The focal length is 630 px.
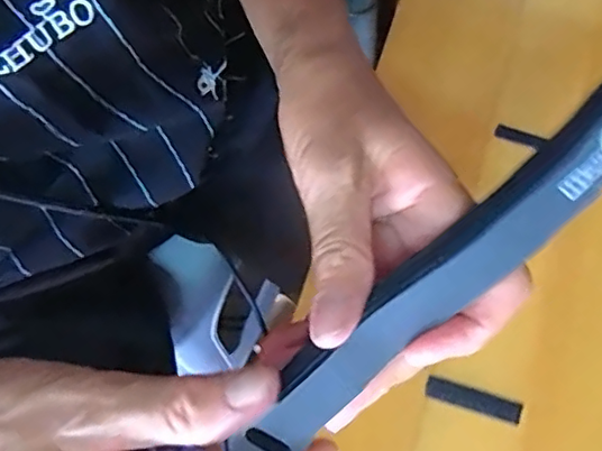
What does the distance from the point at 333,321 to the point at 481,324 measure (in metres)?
0.047

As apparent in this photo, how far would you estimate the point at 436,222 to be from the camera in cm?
21.0

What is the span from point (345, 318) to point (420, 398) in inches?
5.17

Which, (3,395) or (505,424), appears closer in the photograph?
(3,395)

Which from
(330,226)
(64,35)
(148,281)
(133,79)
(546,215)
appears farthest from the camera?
(148,281)

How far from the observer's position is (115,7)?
0.255 meters

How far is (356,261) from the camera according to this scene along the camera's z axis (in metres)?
0.209

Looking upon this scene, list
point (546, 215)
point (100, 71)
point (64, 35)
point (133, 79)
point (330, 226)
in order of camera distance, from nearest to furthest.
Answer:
point (546, 215) → point (330, 226) → point (64, 35) → point (100, 71) → point (133, 79)

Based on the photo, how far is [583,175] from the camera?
18.5cm

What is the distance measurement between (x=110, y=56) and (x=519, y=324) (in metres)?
0.232

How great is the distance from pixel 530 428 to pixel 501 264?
0.144 meters

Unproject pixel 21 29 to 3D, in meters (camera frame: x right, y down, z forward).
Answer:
(-0.101, -0.071, 0.235)

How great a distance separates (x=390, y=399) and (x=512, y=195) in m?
0.147

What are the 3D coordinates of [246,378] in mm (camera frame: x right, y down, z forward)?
(-16, 46, 199)

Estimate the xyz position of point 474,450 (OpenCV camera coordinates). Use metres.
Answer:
(0.083, 0.106, 0.301)

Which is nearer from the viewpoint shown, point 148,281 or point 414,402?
point 414,402

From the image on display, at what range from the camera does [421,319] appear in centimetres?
20.8

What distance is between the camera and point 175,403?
0.202m

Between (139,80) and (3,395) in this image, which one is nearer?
(3,395)

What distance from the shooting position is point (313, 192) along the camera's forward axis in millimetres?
219

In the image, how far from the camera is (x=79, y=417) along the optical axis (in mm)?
203

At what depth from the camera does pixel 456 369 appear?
1.022 ft

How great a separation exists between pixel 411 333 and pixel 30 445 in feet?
0.392
